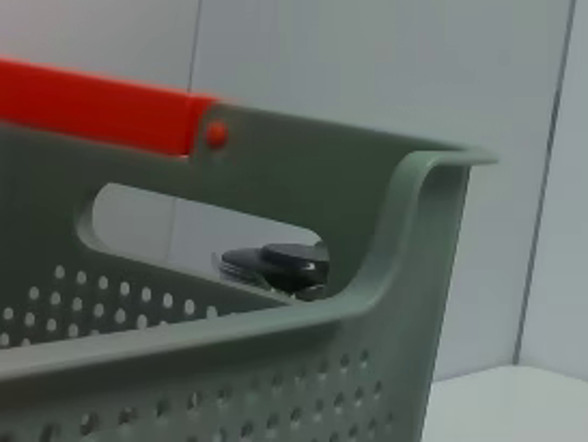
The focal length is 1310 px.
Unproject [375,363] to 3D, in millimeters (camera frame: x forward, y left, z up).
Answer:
(340, -21, -37)

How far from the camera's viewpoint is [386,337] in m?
0.34

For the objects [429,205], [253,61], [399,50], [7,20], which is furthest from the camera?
[399,50]

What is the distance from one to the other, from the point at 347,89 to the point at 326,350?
0.43m

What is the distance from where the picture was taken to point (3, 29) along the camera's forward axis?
0.54m

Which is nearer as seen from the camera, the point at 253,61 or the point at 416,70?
the point at 253,61

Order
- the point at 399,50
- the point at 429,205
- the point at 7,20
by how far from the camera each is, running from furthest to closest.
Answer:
the point at 399,50 > the point at 7,20 > the point at 429,205

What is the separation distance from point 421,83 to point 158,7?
233mm

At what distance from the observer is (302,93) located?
0.70 m

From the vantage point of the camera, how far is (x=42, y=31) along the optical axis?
0.56 meters

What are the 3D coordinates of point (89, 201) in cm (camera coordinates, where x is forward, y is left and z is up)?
(48.7, 7.5, 0.7)

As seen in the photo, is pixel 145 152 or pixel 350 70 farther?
pixel 350 70

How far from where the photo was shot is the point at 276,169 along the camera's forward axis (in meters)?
0.44

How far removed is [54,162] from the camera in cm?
48.6

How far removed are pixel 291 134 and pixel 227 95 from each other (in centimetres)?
22.5

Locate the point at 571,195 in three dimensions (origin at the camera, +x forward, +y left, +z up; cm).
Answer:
(93.8, -20.0, 1.9)

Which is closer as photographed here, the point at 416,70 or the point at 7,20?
the point at 7,20

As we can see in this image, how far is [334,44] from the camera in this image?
0.72m

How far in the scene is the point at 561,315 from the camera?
3.108 feet

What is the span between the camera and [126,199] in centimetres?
63.0

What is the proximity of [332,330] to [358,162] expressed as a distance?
113 millimetres

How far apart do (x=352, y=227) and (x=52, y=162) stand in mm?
128

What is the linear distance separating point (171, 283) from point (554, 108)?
1.748 ft
